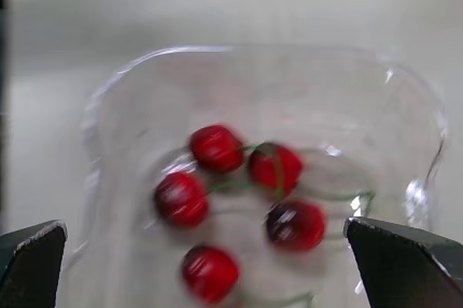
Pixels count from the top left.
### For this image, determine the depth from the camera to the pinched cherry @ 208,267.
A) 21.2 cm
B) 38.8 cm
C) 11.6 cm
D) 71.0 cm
A) 21.2 cm

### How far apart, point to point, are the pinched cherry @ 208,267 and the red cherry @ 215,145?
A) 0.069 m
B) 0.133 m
A) 0.069 m

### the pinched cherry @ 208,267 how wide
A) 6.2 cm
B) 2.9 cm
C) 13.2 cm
B) 2.9 cm

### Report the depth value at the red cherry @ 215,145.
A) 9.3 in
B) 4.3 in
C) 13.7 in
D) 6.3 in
A) 9.3 in

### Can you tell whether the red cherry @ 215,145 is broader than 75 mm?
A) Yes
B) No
B) No

